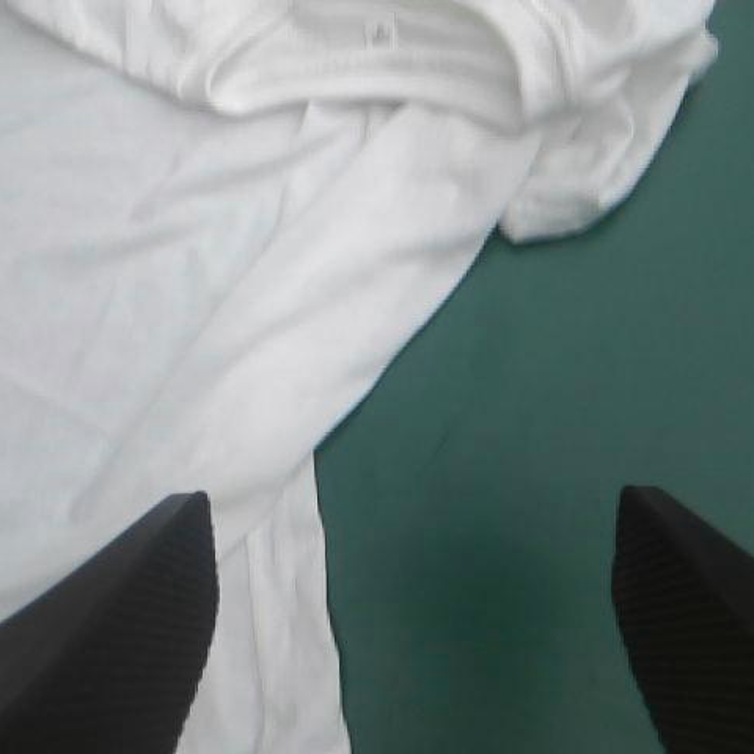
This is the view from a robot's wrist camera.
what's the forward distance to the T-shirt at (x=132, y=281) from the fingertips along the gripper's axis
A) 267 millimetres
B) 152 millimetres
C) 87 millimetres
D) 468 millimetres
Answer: A)
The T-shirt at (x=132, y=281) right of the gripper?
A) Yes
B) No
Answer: B)
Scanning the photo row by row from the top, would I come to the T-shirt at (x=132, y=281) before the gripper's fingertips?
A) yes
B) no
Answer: A)
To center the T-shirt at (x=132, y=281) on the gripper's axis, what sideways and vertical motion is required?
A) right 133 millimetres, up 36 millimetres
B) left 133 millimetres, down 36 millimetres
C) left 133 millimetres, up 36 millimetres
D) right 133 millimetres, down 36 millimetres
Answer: B)
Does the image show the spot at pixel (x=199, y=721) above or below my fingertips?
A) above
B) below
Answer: B)
